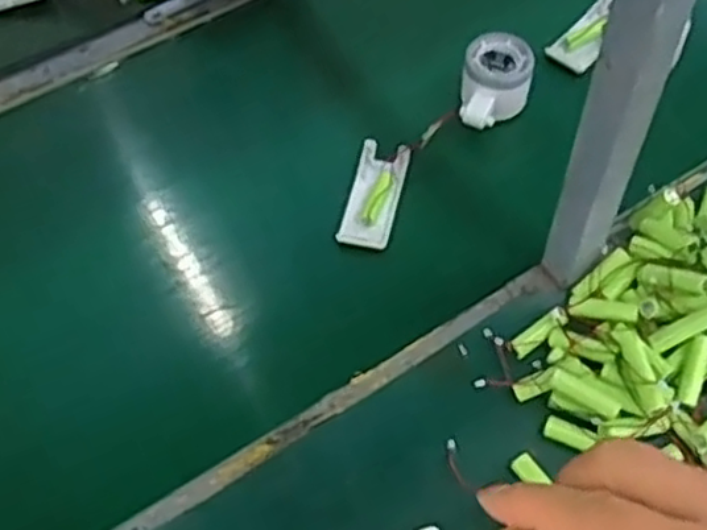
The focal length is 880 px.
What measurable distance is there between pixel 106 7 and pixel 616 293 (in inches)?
21.55

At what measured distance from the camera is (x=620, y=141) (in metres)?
0.530

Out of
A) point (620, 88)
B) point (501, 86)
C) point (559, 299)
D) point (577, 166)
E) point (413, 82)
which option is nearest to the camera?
point (620, 88)

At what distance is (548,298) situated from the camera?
0.654 meters

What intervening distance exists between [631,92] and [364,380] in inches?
10.73

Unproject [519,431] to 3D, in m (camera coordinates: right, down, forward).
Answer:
(0.112, 0.113, 0.594)

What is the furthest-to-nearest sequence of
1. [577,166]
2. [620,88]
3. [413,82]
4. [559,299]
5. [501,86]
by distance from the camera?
[413,82] → [501,86] → [559,299] → [577,166] → [620,88]

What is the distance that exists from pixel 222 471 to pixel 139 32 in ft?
1.481

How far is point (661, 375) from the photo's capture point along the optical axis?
58.3 centimetres

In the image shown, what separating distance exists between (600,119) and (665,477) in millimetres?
291

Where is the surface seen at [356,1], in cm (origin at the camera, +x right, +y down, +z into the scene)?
(0.4, -26.9, 90.2)

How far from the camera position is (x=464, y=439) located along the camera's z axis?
597 mm

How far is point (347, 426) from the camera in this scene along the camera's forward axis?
2.009ft

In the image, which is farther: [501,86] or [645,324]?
[501,86]

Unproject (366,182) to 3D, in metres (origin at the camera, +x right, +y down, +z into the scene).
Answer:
(0.011, -0.069, 0.736)

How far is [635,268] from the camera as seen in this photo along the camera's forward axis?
25.51 inches

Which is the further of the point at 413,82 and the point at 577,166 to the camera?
the point at 413,82

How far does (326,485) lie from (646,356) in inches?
9.09

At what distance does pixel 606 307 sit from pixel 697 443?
11.7 cm

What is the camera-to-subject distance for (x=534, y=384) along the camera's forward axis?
0.593 meters

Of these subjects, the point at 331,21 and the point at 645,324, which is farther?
the point at 331,21

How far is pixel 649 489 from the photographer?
0.934 ft

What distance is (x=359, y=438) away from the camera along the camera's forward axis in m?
0.605
